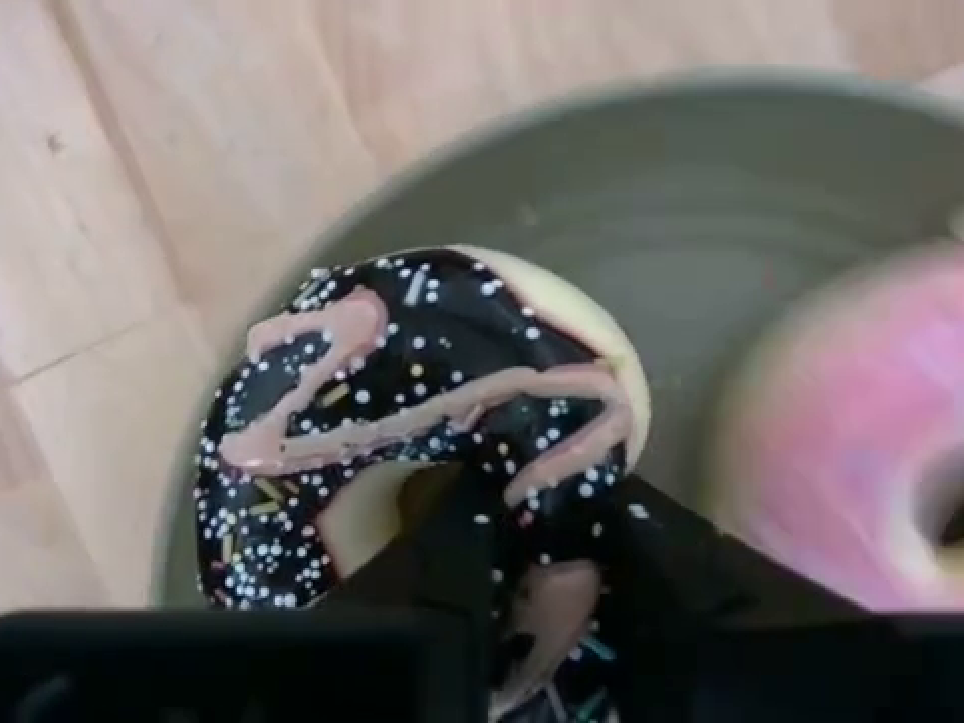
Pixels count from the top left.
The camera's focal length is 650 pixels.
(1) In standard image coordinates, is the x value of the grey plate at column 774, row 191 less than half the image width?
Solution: no
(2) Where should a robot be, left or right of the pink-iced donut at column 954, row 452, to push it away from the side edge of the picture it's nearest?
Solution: right
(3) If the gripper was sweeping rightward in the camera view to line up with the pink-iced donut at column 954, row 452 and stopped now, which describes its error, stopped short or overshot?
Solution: stopped short
